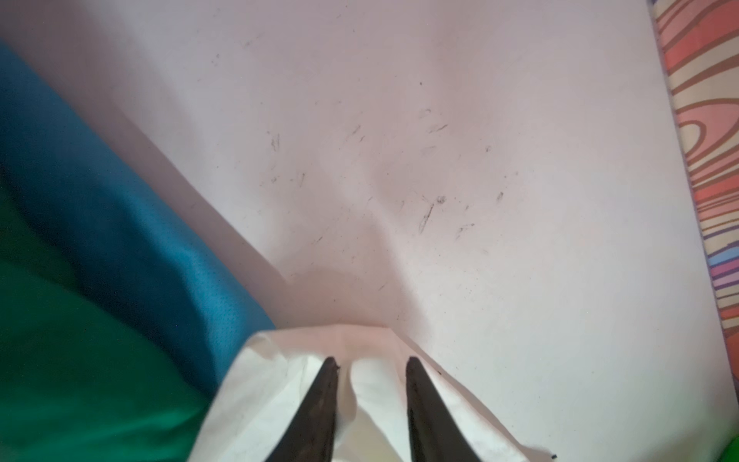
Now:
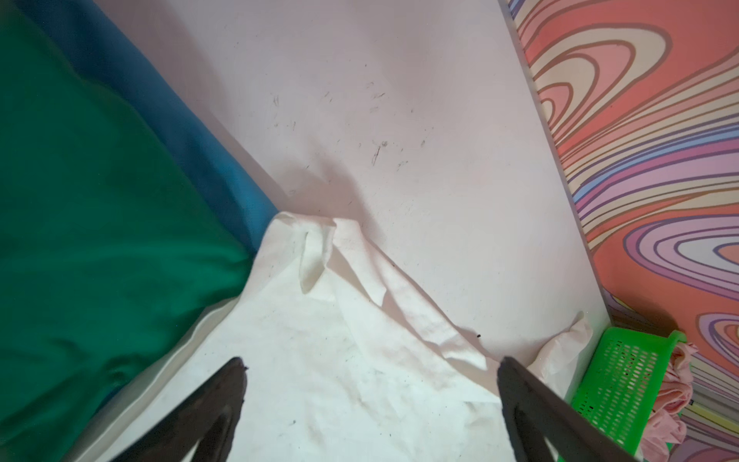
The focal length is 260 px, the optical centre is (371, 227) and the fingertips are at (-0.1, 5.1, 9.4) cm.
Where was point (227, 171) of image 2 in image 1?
[182, 262]
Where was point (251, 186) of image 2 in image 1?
[222, 282]
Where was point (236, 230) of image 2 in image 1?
[191, 355]
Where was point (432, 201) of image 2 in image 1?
[506, 279]
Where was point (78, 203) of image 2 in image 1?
out of view
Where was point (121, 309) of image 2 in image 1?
out of view
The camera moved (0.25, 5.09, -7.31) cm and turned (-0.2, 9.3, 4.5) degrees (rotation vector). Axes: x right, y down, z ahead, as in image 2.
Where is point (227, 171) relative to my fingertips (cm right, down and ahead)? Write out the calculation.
Match in image 1: (182, 262)
Lens distortion: small
With the camera's turn undone = (182, 262) rotated by (0.2, -9.3, -4.5) degrees = (112, 285)
Shift in x = 112 - 227 = -115 px
Pixels from centre = 112 - 371 = -259 px
Depth = (focal length * move right - pixels from centre * move ahead) / shift = (260 * 0.25 - (-259) * (-7.31)) / (-115) = (65 - 1893.29) / (-115) = -1828.29 / (-115) = 15.9 cm
Right of the camera ≈ -8.9 cm
Down from the camera ≈ -3.2 cm
Offset = (right, down, depth) - fingertips = (-8.9, -3.2, 15.9) - (-0.1, 5.1, 9.4) = (-8.8, -8.3, 6.5) cm
If I closed now, would that point be between the fingertips? no
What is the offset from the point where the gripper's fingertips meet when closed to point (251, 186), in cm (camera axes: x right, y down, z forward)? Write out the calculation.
Match in image 1: (222, 282)
Lens distortion: small
With the camera's turn undone = (222, 282) rotated by (0.2, -9.3, -4.5) degrees = (165, 302)
Shift in y = 302 - 186 = 116 px
Pixels from centre = 302 - 227 = 75 px
Depth = (focal length * move down - pixels from centre * move ahead) / shift = (260 * 5.09 - 75 * (-7.31)) / 116 = (1323.4 - (-548.25)) / 116 = 1871.65 / 116 = 16.1 cm
Right of the camera = (x - centre x) * depth / focal length = (251 - 371) * 16.1 / 260 = -7.4 cm
Down from the camera = (y - centre y) * depth / focal length = (186 - 227) * 16.1 / 260 = -2.5 cm
Offset = (right, down, depth) - fingertips = (-7.4, -2.5, 16.1) - (-0.1, 5.1, 9.4) = (-7.3, -7.6, 6.7) cm
If I closed now, would that point be between the fingertips? no
